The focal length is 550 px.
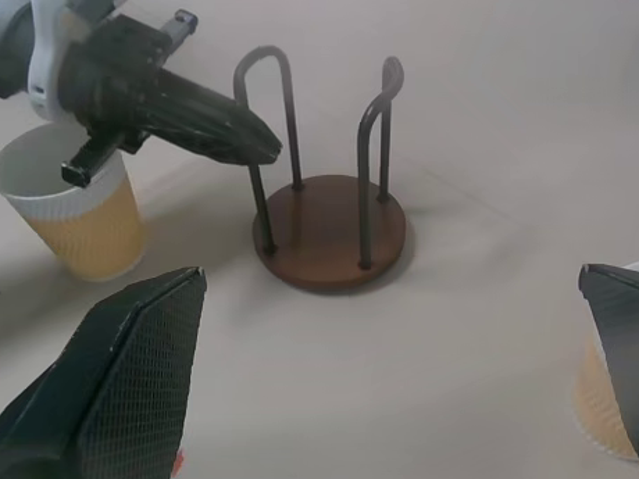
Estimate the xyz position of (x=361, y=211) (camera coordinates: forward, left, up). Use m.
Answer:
(0.350, -0.027, 0.018)

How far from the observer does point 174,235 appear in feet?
1.271

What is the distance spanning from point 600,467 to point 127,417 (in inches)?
10.61

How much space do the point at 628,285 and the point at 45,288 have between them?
1.188 ft

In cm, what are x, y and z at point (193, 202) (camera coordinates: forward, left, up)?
(40.7, 9.2, 2.8)

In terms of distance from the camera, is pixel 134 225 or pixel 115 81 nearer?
pixel 115 81

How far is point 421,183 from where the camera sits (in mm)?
406

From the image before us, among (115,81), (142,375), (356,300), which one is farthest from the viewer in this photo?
(356,300)

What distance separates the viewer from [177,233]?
388 mm

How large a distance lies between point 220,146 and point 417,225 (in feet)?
0.505

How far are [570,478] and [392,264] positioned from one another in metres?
0.157

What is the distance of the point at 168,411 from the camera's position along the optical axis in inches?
3.26

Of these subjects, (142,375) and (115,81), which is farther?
(115,81)

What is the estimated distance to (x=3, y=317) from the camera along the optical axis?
353 mm

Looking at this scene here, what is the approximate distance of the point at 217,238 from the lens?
38.3cm

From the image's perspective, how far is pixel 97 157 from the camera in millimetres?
281

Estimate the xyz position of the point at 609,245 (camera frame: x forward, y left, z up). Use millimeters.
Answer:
(358, -194, -4)

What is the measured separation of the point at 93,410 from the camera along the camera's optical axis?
63 millimetres

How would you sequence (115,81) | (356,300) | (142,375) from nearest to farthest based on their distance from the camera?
(142,375) < (115,81) < (356,300)

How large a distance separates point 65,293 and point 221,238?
4.16 inches

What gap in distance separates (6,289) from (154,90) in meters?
0.186

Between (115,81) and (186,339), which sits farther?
(115,81)

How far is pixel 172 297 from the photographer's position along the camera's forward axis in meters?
0.087
